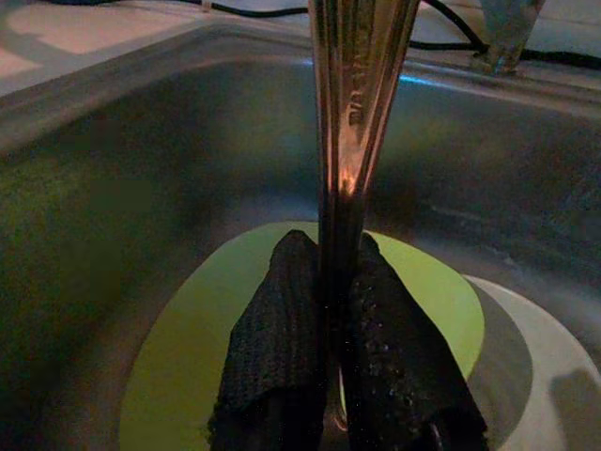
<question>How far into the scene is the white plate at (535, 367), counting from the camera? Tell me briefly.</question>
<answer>9.2 in.</answer>
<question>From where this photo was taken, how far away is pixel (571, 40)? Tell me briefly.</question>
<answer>About 13.2 in.</answer>
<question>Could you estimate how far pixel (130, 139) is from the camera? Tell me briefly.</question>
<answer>I'd say 9.7 in.</answer>
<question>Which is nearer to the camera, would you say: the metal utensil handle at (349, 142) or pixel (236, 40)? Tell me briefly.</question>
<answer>Closer: the metal utensil handle at (349, 142)</answer>
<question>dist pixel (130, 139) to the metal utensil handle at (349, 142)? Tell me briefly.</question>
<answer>About 8.4 in, straight-line.</answer>
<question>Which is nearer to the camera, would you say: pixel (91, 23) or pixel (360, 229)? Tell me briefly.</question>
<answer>It looks like pixel (360, 229) is nearer.</answer>
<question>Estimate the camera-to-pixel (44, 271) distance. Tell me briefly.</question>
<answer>The camera is 7.7 in from pixel (44, 271).</answer>
